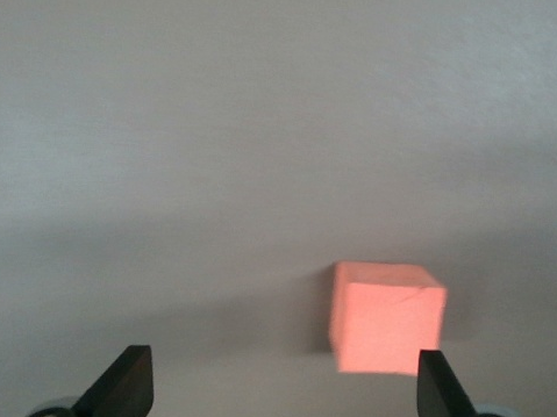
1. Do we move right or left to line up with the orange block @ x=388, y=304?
right
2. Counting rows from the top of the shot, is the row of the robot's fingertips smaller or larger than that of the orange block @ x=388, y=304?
larger
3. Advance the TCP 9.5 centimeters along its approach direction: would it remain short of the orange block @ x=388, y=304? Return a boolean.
true
